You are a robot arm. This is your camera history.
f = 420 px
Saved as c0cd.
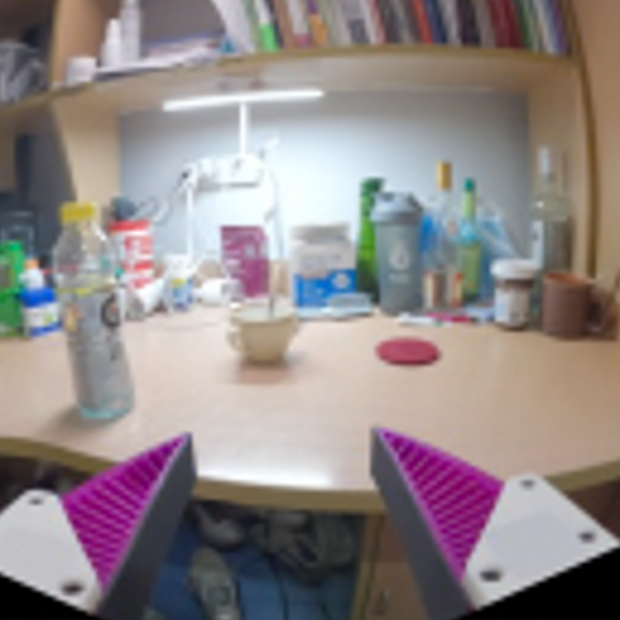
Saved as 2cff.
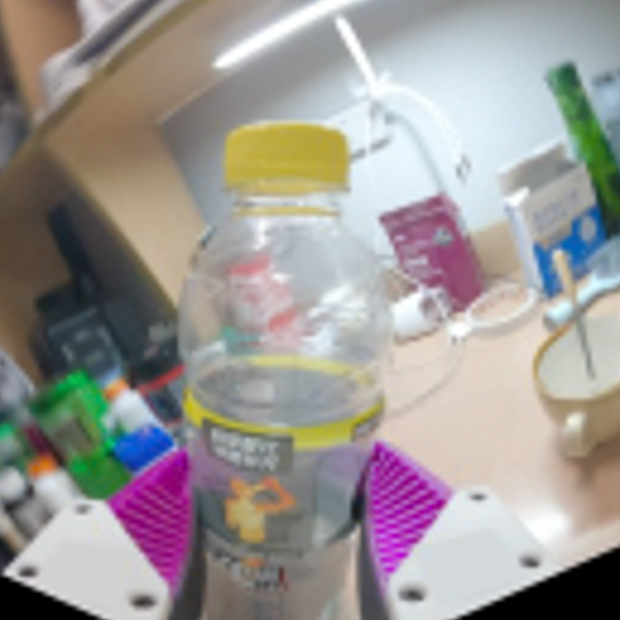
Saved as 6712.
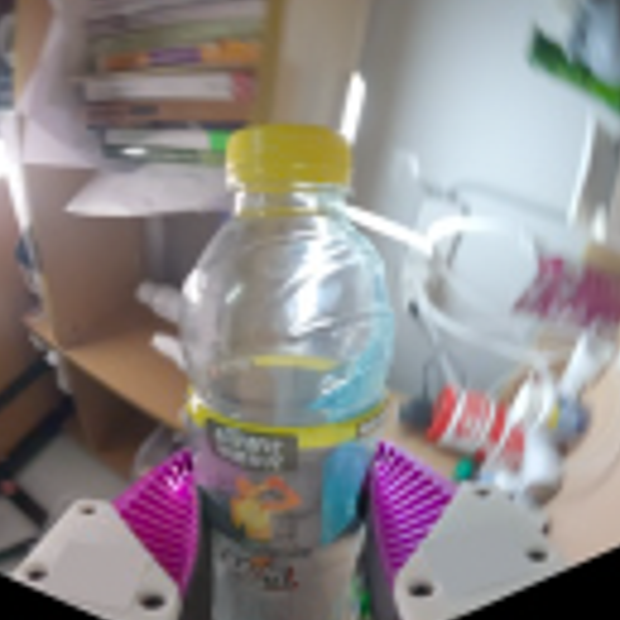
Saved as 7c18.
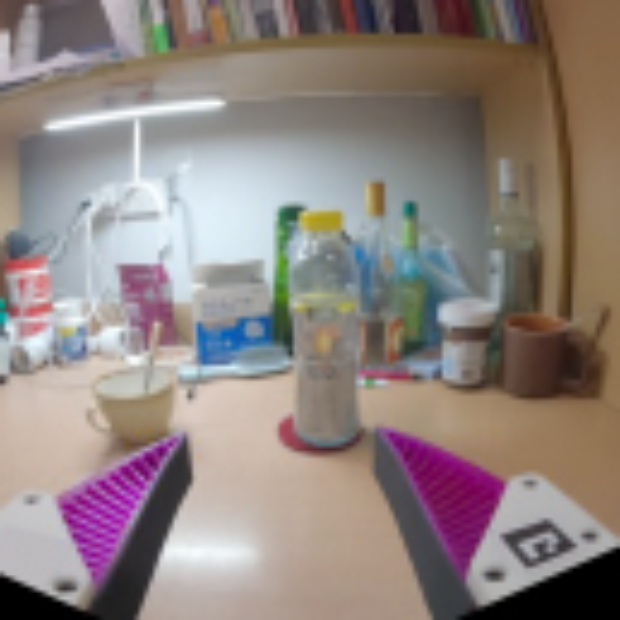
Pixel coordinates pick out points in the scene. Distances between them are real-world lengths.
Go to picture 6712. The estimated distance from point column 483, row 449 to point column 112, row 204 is 25 inches.
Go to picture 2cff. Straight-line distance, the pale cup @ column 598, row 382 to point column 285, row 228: 11 inches.
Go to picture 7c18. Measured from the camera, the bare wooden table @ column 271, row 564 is 10 inches away.
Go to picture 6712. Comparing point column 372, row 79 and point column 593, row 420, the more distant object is point column 372, row 79.
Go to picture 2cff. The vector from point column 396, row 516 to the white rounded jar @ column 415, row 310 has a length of 18 inches.
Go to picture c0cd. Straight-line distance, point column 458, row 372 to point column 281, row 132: 27 inches.
